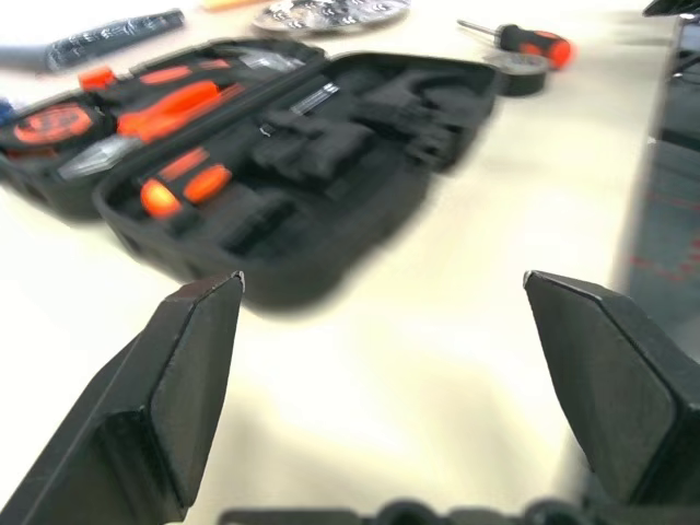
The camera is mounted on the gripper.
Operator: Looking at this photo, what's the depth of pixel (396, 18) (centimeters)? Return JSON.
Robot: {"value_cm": 51.8}
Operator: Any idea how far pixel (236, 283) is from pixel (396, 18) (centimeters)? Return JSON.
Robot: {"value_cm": 52.1}
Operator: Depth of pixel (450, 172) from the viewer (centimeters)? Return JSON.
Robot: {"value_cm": 23.1}
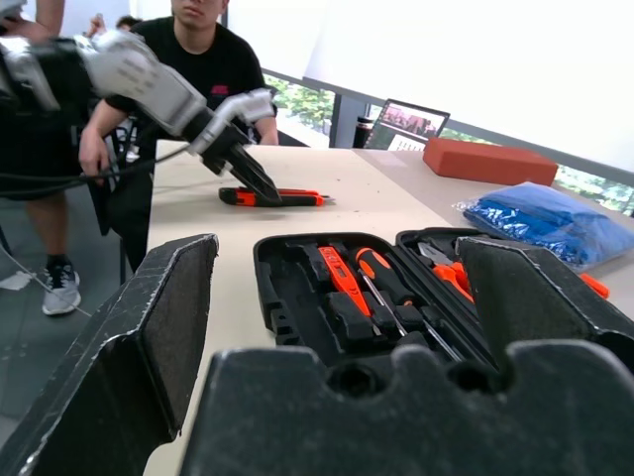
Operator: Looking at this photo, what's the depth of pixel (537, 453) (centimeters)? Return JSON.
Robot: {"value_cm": 3.9}
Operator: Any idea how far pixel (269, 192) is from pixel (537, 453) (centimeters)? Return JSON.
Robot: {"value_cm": 45.0}
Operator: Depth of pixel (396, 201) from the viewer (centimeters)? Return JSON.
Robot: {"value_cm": 59.1}
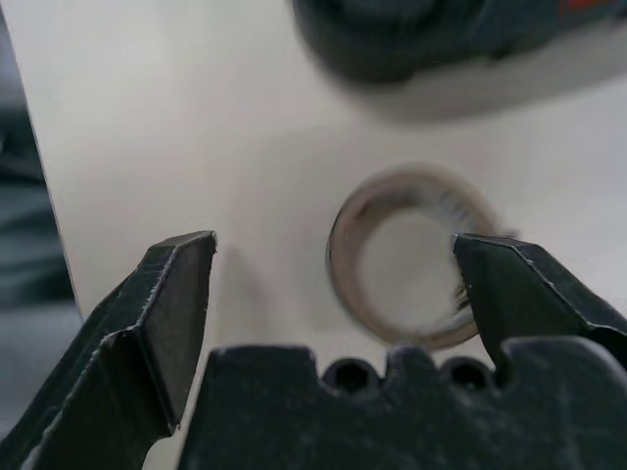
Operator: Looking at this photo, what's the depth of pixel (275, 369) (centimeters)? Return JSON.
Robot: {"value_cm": 5.4}
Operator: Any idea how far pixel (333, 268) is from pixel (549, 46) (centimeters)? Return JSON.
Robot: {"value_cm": 9.4}
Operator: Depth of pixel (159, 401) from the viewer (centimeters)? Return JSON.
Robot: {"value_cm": 6.6}
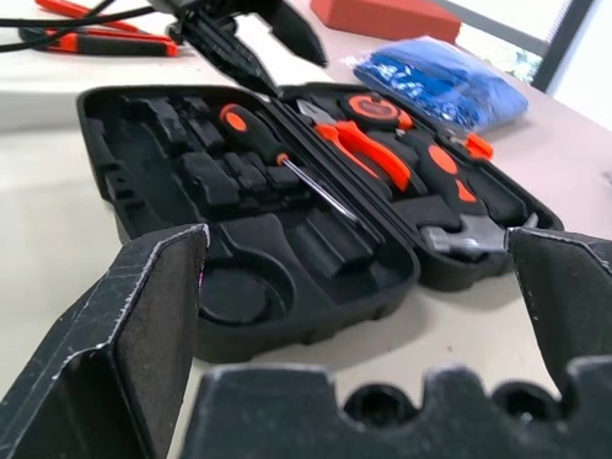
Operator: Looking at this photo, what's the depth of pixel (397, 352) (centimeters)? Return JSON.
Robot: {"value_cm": 24.4}
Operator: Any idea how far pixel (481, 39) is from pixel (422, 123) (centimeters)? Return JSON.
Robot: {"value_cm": 57.5}
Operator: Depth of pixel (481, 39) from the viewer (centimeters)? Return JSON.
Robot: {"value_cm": 90.2}
